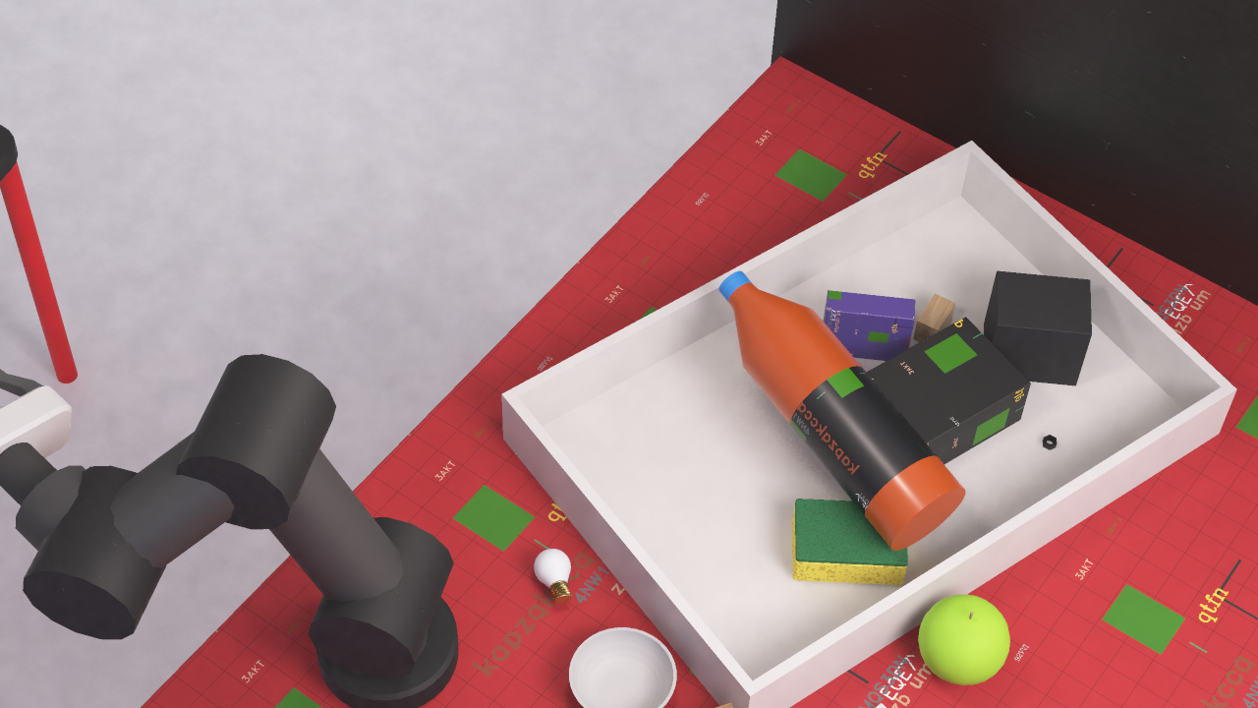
**Question:** Compared with pixel [773, 230], is the bowl at [622, 671] farther from the camera?
**Answer:** No

**Question:** If I'm looking through this camera, how far away is the bulb at [554, 573]?
**Answer:** 6.8 feet

**Question:** I need to know: is the box at [954, 388] over 5 feet from the camera?
**Answer:** Yes

**Question:** Let me know the depth of pixel [772, 399].
**Answer:** 7.0 feet

**Question:** Find the real distance, not the image one, between the bowl at [622, 671] and the bulb at [554, 573].
**Answer:** 0.4 feet

**Question:** Pixel [925, 29] is less than 20 feet from camera, true?
**Answer:** Yes

**Question:** quick check: pixel [113, 601] or pixel [1016, 204] closer to cam?
**Answer:** Pixel [113, 601]

